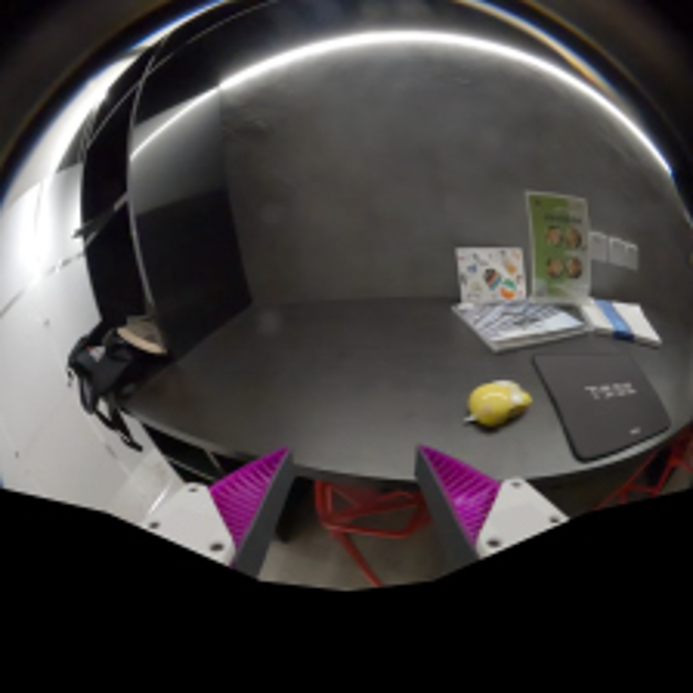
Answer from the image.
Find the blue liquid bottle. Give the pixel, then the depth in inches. Blue liquid bottle not found
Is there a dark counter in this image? Yes
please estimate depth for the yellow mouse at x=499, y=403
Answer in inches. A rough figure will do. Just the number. 12
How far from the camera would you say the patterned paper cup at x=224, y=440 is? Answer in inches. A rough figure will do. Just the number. Not in frame
